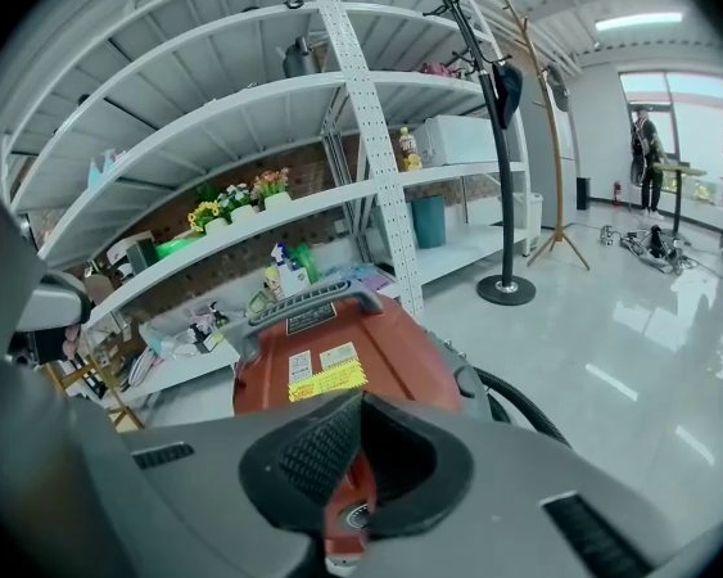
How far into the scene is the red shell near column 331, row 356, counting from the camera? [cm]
16.1 centimeters

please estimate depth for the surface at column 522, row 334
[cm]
57.9 centimeters

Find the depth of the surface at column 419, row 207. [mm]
1001 millimeters

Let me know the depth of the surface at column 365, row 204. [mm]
982 millimeters

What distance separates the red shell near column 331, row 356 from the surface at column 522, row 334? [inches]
29.8 inches

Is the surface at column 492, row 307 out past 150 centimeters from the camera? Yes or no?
no

